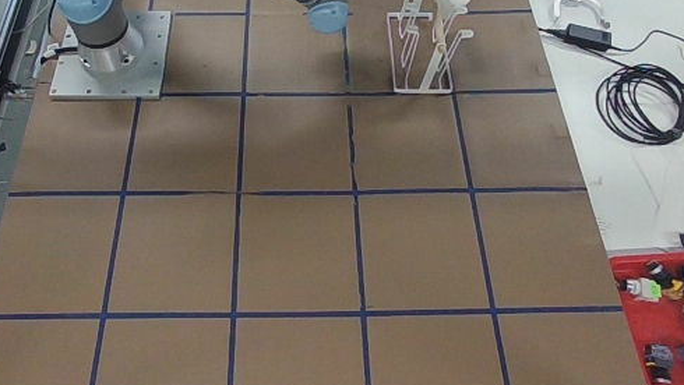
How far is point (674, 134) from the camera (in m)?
1.19
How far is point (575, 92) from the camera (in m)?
1.26
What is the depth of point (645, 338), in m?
0.98
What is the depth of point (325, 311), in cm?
94.9
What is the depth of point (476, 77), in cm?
119.5
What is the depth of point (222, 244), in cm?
100.8
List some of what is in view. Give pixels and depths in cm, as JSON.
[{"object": "white wire cup rack", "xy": [419, 63], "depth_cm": 121.2}, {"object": "black power adapter", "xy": [586, 35], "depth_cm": 132.5}, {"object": "red parts tray", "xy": [683, 306], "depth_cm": 99.8}, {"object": "coiled black cable", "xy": [617, 103], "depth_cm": 124.1}]
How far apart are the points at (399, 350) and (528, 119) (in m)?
0.58
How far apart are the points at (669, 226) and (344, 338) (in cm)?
74.1
